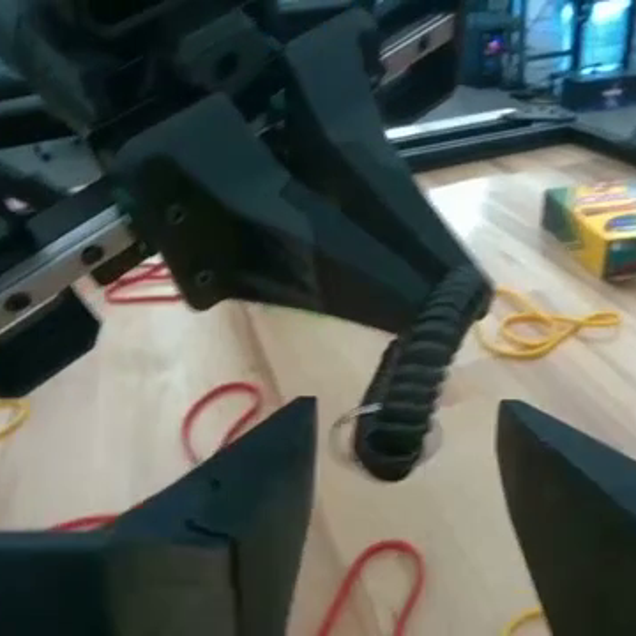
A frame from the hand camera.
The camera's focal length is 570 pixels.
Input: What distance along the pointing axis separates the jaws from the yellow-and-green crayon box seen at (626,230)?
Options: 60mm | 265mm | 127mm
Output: 265mm
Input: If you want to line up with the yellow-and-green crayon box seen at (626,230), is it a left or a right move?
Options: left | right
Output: right
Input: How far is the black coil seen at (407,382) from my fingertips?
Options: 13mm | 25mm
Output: 13mm
